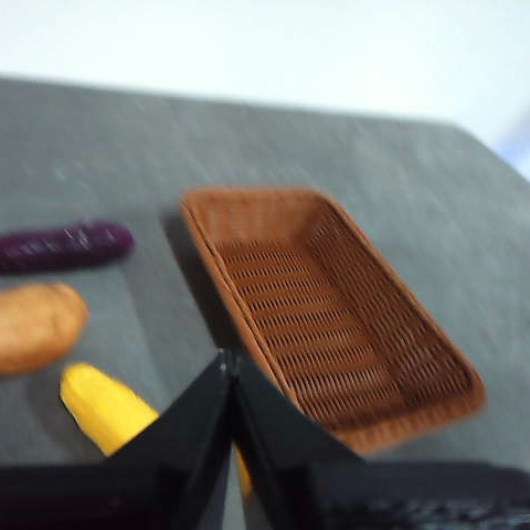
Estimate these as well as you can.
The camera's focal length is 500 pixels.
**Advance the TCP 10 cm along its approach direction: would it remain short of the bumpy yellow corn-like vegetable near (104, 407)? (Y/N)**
Y

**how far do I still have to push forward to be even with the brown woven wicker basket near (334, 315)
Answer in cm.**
The brown woven wicker basket near (334, 315): 36 cm.

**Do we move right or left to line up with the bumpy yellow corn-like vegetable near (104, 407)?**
Easy: left.

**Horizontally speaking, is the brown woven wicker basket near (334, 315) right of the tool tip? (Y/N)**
Y

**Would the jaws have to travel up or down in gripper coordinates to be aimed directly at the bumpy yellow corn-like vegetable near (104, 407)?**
Shift down.

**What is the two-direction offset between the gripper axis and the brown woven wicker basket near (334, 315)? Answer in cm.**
Shift 11 cm right and 16 cm down.

